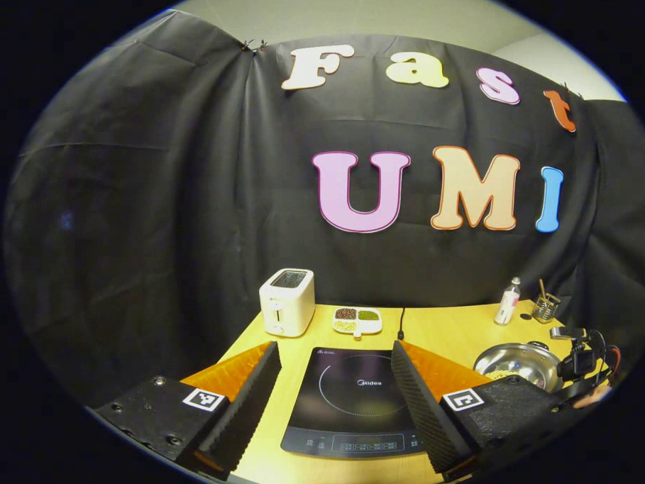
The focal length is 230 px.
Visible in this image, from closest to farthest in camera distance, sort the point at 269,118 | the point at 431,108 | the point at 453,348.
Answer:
the point at 453,348
the point at 431,108
the point at 269,118

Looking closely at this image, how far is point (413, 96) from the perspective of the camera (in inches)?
23.25

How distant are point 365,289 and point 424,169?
0.51 meters

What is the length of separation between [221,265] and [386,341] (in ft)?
2.11

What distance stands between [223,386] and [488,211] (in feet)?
2.69

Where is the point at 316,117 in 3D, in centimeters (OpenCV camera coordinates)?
(-2.8, -49.9, 69.2)

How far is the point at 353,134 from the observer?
676 mm

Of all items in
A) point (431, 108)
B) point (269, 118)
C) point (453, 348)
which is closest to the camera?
point (453, 348)

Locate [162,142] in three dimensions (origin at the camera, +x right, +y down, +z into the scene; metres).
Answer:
(-0.476, -0.329, 0.479)

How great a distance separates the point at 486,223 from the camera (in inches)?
24.07

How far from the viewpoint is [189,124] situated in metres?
0.55

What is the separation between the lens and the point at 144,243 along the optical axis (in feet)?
1.60

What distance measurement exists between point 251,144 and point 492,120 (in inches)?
35.79

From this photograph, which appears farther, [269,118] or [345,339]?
[269,118]

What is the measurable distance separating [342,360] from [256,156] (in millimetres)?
795

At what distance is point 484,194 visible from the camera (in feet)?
1.94

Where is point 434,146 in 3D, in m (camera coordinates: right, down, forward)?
(0.359, -0.355, 0.613)

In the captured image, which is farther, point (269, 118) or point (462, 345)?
point (269, 118)

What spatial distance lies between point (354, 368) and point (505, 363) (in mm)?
389

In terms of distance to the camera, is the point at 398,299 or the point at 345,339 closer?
the point at 345,339

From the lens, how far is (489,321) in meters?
0.59

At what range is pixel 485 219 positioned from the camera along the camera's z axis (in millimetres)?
609

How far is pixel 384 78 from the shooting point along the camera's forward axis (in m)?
0.60
